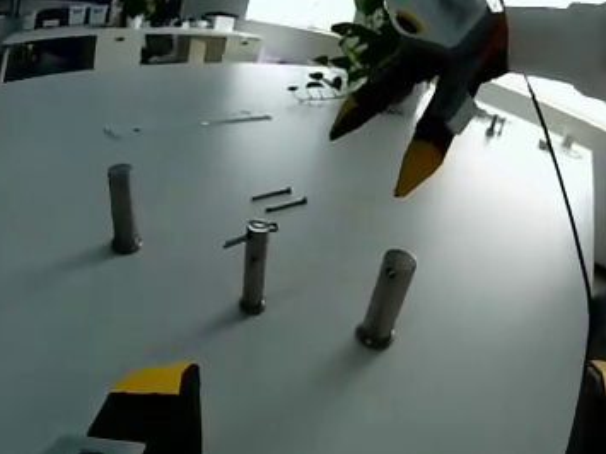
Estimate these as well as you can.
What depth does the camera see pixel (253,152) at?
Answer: 47.8 cm
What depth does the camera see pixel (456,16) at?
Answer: 22.6 cm
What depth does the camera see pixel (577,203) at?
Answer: 56.8 cm
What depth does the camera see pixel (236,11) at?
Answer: 399.2 cm
